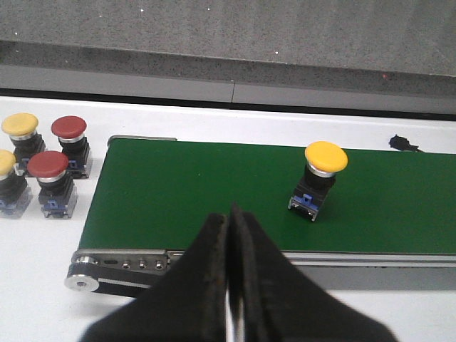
<question>Is 82 centimetres more than the distance from the fingertips to the red button @ (67, 127)?
A: No B: Yes</question>
<answer>B</answer>
<question>How far must the jaws travel forward to reach the level of the yellow button @ (323, 154)?
A: 21.0 centimetres B: 7.0 centimetres C: 12.1 centimetres D: 36.3 centimetres</question>
<answer>A</answer>
<question>Relative to my fingertips, how far to the side is the yellow button @ (323, 154)?
A: 9.2 centimetres right B: 9.2 centimetres left</question>
<answer>A</answer>
